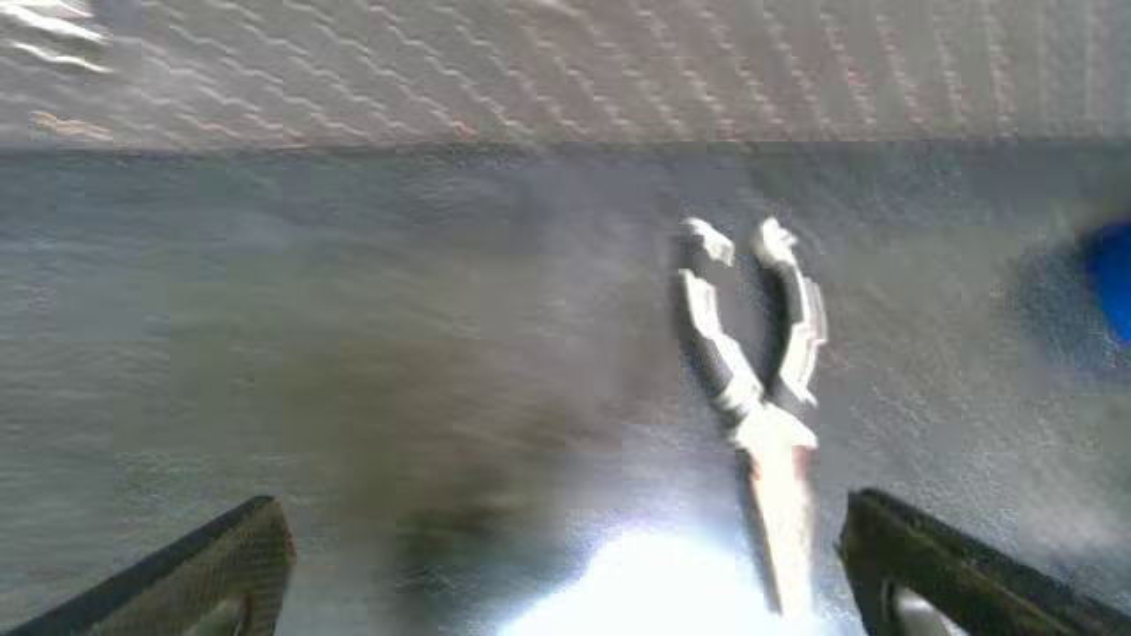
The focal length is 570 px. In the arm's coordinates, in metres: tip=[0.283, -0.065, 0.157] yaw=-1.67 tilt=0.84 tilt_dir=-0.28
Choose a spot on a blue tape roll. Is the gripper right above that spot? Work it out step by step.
Blue tape roll: pixel (1108, 255)
Where the gripper would land: (505, 530)
Error right in the picture ≈ 0.317 m
Error up in the picture ≈ 0.149 m
Picture right, in the arm's axes = (cos(yaw), sin(yaw)) = (cos(-1.67), sin(-1.67)) = (-0.099, -0.995)
Picture up, in the arm's axes = (-sin(yaw), cos(yaw)) = (0.995, -0.099)
Move = error right · picture right + error up · picture up = 0.317 · (-0.099, -0.995) + 0.149 · (0.995, -0.099) = (0.117, -0.330) m
Target = tip + move = (0.283, -0.065) + (0.117, -0.330) = (0.400, -0.395) m
Length of the move = √(0.117² + (-0.330)²) = 0.350 m
Lined up (within 0.02 m)? 0.350 ≥ 0.02, so no
